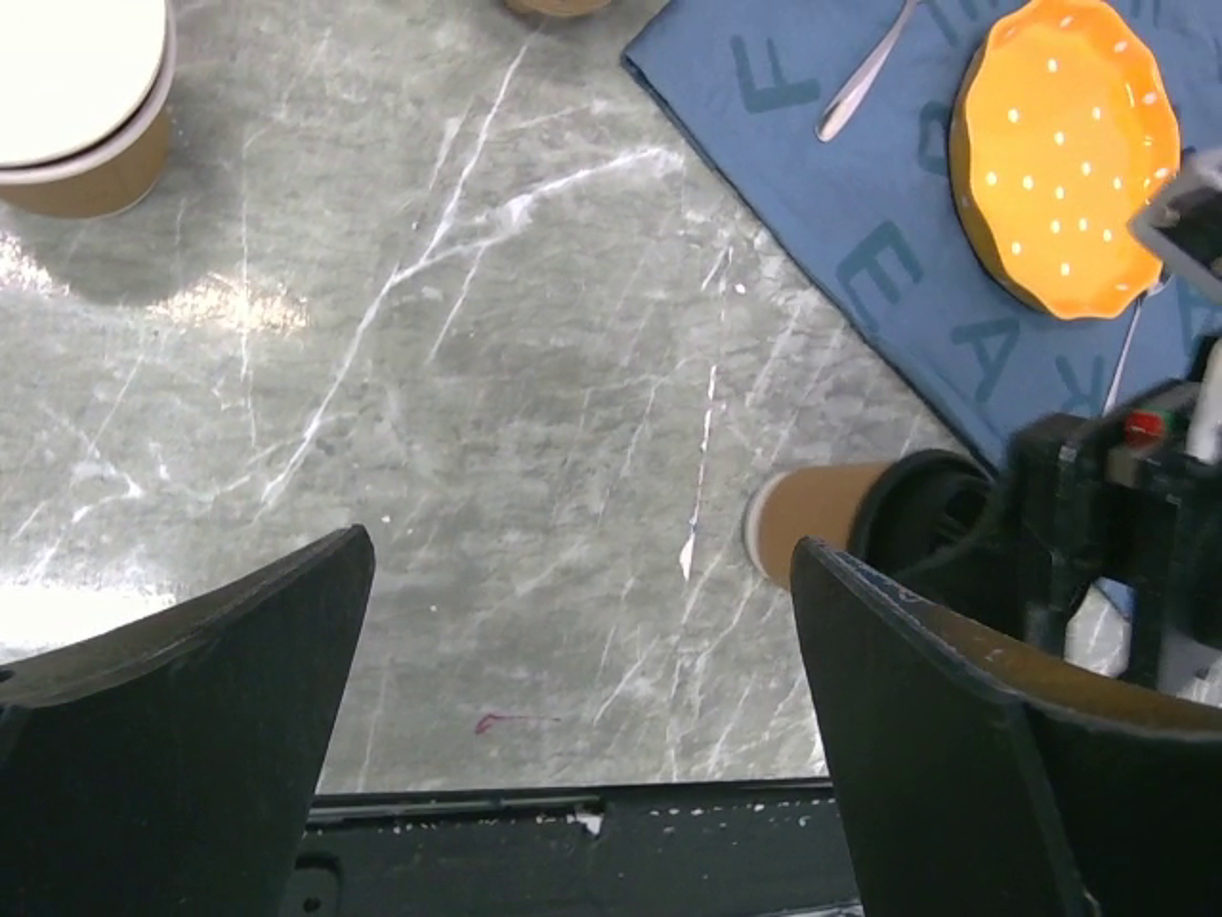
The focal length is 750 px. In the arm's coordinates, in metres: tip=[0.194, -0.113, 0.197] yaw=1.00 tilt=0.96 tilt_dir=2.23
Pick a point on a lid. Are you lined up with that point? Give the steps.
Lid: at (79, 58)
Spot straight below the gripper: (406, 501)
Gap right in the picture ≈ -0.100 m
Gap up in the picture ≈ 0.117 m
Picture right, in the arm's axes = (cos(yaw), sin(yaw)) = (cos(1.00), sin(1.00)) = (0.540, 0.841)
Picture up, in the arm's axes = (-sin(yaw), cos(yaw)) = (-0.841, 0.540)
Move = gap right × picture right + gap up × picture up = -0.100 × (0.540, 0.841) + 0.117 × (-0.841, 0.540) = (-0.152, -0.021) m
New position = tip + move = (0.194, -0.113) + (-0.152, -0.021) = (0.042, -0.134) m
Length of the move = √((-0.152)² + (-0.021)²) = 0.153 m
Lined up (within 0.02 m)? 0.153 ≥ 0.02, so no
